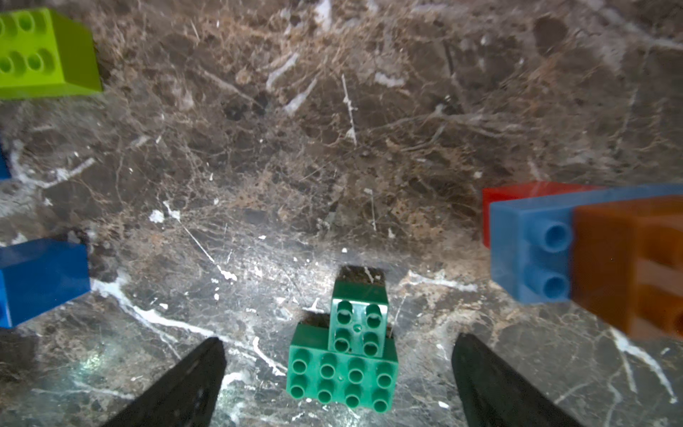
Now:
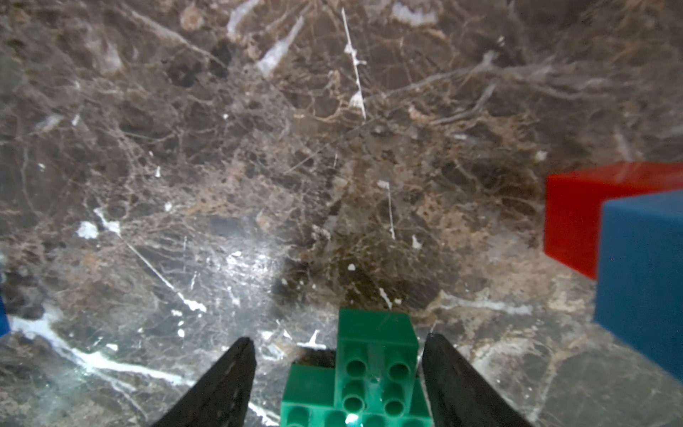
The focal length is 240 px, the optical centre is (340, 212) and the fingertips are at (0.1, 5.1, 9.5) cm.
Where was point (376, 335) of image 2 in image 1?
[359, 297]
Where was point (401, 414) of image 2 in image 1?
[376, 355]
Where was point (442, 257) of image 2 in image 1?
[410, 245]
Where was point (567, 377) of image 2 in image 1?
[507, 343]
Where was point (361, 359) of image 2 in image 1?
[348, 311]
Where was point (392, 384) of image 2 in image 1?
[370, 333]
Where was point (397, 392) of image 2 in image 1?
[373, 338]
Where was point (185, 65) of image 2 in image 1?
[236, 106]
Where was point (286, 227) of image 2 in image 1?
[298, 219]
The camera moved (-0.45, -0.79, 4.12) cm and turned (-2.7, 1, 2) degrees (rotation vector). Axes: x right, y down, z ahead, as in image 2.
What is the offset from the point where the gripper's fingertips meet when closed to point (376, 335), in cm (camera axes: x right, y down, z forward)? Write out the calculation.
In image 1: (359, 297)
Lens distortion: small
Corrected for the turn = (359, 297) rotated by (2.7, -1, -2) degrees = (357, 284)
Shift in y = 284 − 335 = -51 px
Pixels from centre = 284 − 212 = 72 px
Depth = (focal length × move down − pixels from centre × move ahead) / shift = (240 × (-0.79) − 72 × 4.12) / (-51) = (-189.6 − 296.64) / (-51) = -486.24 / (-51) = 9.5 cm
Right of the camera ≈ 1.4 cm
Down from the camera ≈ 4.6 cm
From the fingertips = (right, down, depth) − fingertips = (1.4, 4.6, 9.5) − (0.1, 5.1, 9.5) = (1.3, -0.5, 0.0) cm
Between the fingers? yes
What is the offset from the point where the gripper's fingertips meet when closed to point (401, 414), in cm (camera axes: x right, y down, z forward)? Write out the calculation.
In image 1: (376, 355)
Lens distortion: small
Corrected for the turn = (376, 355) rotated by (2.7, -1, -2) degrees = (375, 339)
Shift in y = 339 − 414 = -75 px
Pixels from centre = 339 − 212 = 127 px
Depth = (focal length × move down − pixels from centre × move ahead) / shift = (240 × (-0.79) − 127 × 4.12) / (-75) = (-189.6 − 523.24) / (-75) = -712.84 / (-75) = 9.5 cm
Right of the camera ≈ 2.4 cm
Down from the camera ≈ 7.5 cm
From the fingertips = (right, down, depth) − fingertips = (2.4, 7.5, 9.5) − (0.1, 5.1, 9.5) = (2.3, 2.4, 0.0) cm
Between the fingers? no
